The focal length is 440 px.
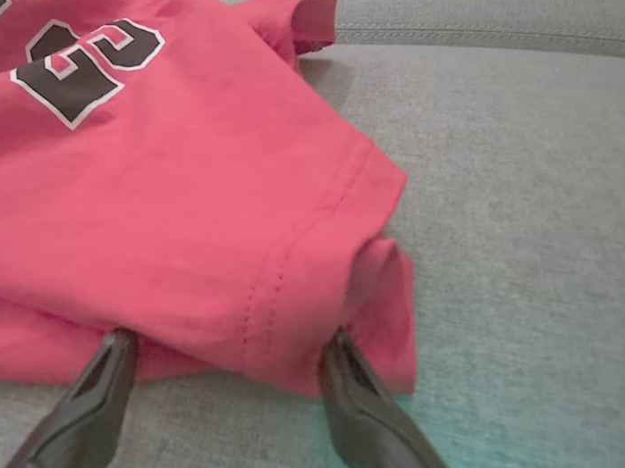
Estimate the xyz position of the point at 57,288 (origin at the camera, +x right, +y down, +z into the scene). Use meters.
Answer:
(-0.064, 0.013, 0.101)

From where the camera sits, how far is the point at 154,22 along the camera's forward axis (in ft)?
0.793

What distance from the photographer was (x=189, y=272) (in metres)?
0.100

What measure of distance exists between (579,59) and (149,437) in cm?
30.2

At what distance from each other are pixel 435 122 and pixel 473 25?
0.946ft

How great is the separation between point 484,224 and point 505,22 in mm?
356

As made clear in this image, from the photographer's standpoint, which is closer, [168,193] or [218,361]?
[218,361]

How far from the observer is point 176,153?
14.8 cm

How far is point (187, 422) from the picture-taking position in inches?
3.67

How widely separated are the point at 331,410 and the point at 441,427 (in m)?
0.029

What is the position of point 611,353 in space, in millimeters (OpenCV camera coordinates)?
(72, 30, 119)

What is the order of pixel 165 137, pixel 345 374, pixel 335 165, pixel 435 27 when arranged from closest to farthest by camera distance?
pixel 345 374 → pixel 335 165 → pixel 165 137 → pixel 435 27

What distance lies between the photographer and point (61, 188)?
0.448 feet

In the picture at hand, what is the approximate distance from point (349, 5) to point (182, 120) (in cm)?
34.4

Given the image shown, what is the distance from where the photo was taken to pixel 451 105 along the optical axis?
0.215 m

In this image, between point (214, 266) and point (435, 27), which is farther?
point (435, 27)

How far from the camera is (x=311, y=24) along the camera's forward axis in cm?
21.4

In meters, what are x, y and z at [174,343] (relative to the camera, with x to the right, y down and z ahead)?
(-0.030, 0.024, 0.093)

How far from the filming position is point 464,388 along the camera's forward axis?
107 millimetres

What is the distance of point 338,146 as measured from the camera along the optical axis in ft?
0.447

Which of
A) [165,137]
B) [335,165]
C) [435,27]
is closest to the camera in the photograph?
[335,165]

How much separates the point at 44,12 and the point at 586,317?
0.268 meters
